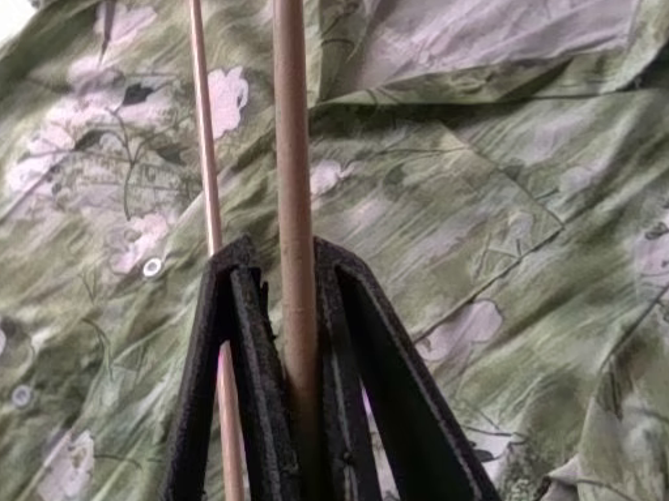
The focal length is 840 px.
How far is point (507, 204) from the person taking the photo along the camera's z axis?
17.02 inches

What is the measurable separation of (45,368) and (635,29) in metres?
0.360

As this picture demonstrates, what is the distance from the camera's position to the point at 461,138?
18.29 inches

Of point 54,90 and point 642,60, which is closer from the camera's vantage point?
point 642,60

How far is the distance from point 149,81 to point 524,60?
0.242 metres

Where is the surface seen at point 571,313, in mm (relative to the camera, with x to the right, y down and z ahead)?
(105, 29, 397)

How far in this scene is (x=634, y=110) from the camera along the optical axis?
0.434 m

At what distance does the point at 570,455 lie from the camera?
364 millimetres

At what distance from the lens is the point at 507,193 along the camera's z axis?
17.09 inches

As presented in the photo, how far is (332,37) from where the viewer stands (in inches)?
19.86

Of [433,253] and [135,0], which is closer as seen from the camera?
[433,253]

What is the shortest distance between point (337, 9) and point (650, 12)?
16.9cm

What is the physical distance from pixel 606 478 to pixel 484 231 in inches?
5.29

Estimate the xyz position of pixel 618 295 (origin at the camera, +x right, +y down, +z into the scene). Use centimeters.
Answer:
(12.4, 2.1, 39.2)

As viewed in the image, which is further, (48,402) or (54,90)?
(54,90)

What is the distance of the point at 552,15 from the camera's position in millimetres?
483

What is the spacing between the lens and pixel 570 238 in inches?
16.32

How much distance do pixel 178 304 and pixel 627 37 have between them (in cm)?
27.2

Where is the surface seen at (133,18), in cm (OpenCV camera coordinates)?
(-14.4, -16.4, 59.3)

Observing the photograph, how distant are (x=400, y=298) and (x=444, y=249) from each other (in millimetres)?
33

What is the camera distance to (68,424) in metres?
0.444
